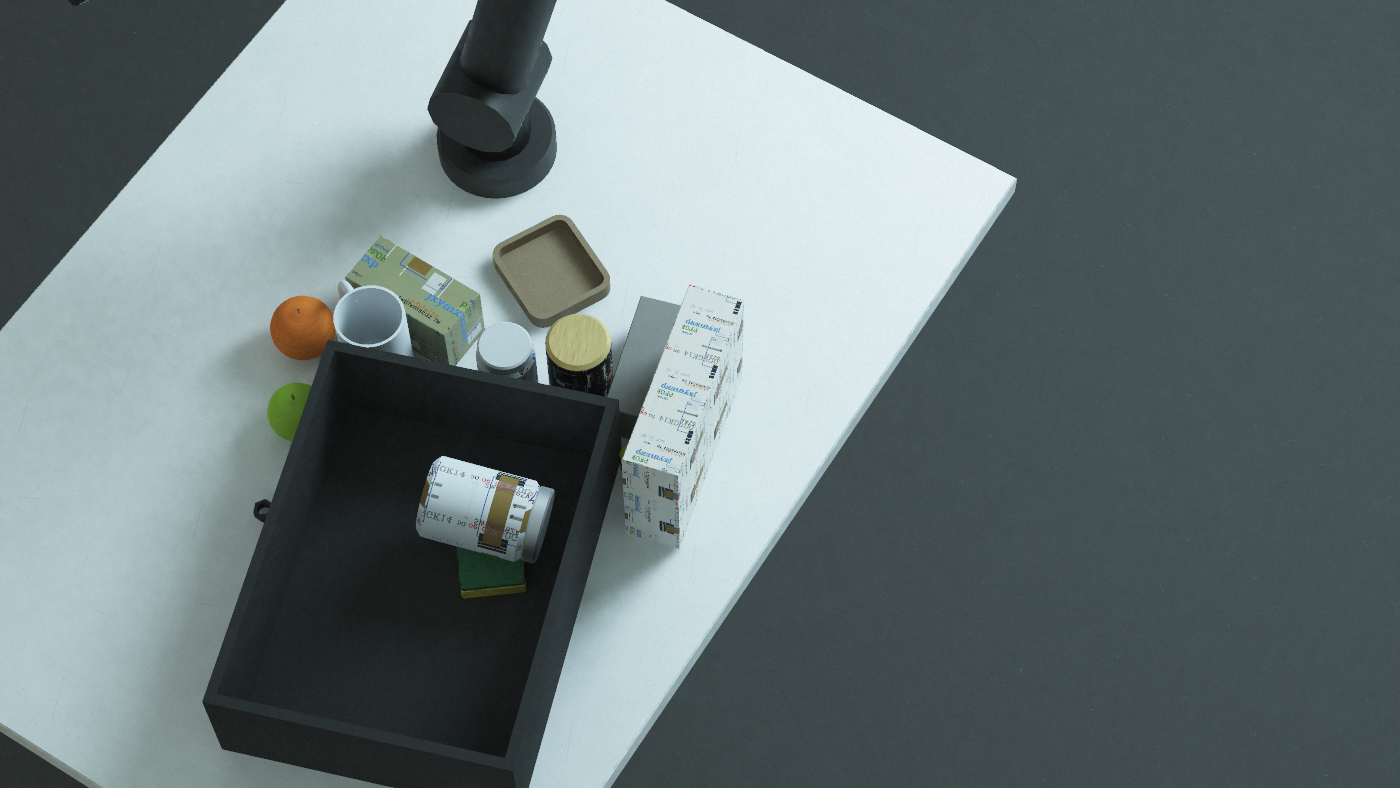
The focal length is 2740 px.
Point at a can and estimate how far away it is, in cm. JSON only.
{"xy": [580, 354], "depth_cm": 273.2}
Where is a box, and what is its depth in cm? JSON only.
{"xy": [425, 300], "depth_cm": 281.7}
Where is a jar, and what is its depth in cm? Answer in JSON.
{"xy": [484, 510], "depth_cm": 266.4}
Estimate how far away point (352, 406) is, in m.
2.837
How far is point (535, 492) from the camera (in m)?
2.683
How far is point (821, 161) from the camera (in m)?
2.988
